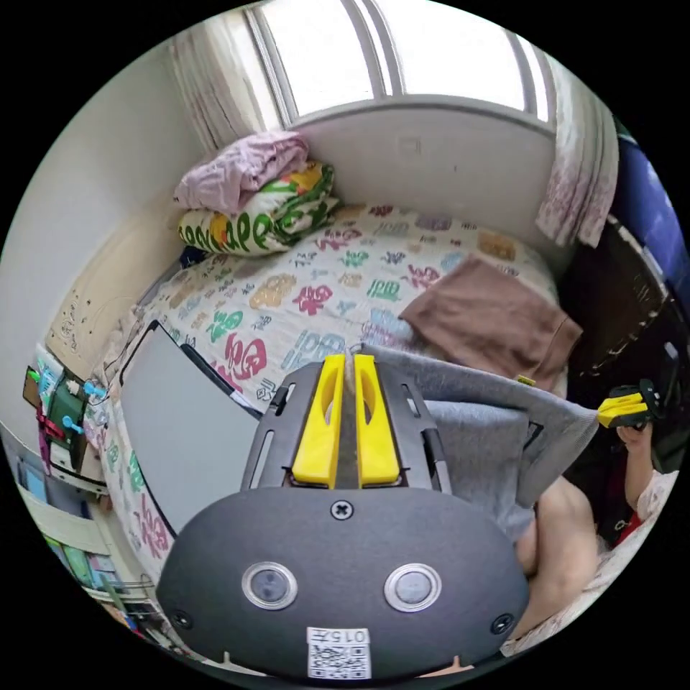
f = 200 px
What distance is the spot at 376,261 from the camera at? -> approximately 0.712 m
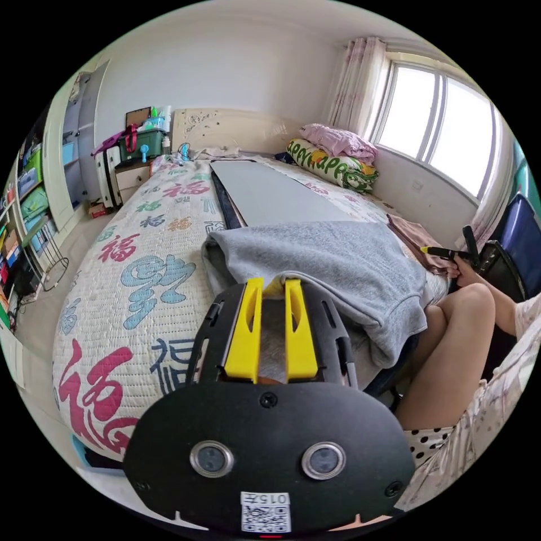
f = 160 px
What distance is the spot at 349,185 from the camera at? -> approximately 1.313 m
